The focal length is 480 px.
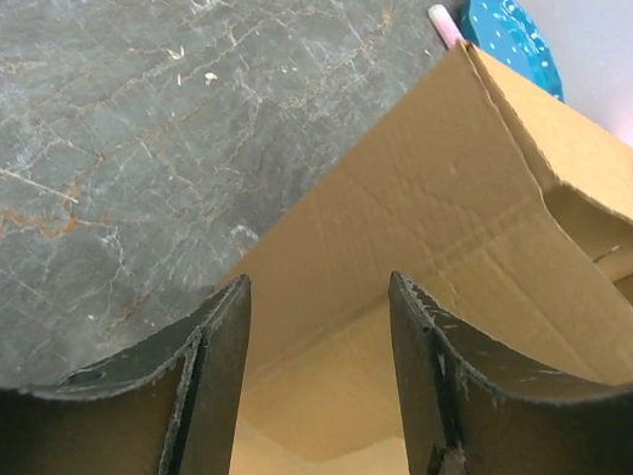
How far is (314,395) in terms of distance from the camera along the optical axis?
204 millimetres

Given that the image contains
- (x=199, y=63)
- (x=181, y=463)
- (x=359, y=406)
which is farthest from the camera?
(x=199, y=63)

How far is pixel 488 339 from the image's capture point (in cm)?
9.5

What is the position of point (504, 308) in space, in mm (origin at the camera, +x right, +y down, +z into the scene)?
(55, 21, 138)

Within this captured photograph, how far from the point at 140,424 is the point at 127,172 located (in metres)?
0.215

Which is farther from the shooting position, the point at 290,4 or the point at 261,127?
the point at 290,4

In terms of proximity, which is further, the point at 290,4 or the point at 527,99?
the point at 290,4

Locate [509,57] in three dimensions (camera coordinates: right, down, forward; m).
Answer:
(0.240, -0.224, 0.581)

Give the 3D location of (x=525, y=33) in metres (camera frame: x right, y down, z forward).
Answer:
(0.278, -0.271, 0.619)

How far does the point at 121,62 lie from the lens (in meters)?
0.269

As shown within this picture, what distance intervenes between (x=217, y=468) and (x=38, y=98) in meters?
0.213

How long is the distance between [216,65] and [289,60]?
0.217ft

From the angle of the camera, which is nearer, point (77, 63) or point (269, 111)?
point (77, 63)

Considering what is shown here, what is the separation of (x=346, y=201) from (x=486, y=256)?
65mm

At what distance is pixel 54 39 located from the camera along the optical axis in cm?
24.9

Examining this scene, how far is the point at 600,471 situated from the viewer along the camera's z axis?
42mm

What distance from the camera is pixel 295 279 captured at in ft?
0.648

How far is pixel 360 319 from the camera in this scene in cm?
16.3

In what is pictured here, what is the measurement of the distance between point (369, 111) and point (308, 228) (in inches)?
8.77

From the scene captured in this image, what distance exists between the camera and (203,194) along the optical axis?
0.278 m

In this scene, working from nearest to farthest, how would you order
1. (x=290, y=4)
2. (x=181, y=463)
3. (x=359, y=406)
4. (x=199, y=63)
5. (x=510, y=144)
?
(x=181, y=463) → (x=510, y=144) → (x=359, y=406) → (x=199, y=63) → (x=290, y=4)

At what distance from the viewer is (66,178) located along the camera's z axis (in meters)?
0.234

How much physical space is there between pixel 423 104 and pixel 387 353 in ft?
0.290
